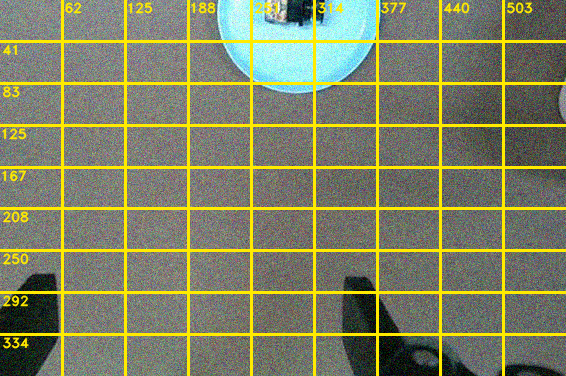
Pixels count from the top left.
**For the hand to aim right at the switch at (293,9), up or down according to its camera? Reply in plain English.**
Per the wrist feed, pointing the jaws at the switch at (293,9) needs a move up.

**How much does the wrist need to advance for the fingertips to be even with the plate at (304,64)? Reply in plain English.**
In the gripper's forward direction, the gap from the tips to the plate at (304,64) measures 42.3 centimeters.

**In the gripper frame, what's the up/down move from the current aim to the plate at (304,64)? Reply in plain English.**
In the gripper frame, the vertical correction needed to align with the plate at (304,64) is 9.1 centimeters up.

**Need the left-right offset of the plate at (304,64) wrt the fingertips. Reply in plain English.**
The side-to-side move that centers the gripper on the plate at (304,64) is 9.6 centimeters right.

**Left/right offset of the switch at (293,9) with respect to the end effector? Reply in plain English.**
Measured left/right from the fingertips, the switch at (293,9) sits 7.9 centimeters right.

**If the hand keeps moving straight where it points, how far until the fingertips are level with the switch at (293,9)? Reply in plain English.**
Moving straight along its axis, the tool tip reaches the level of the switch at (293,9) after 39.3 centimeters.

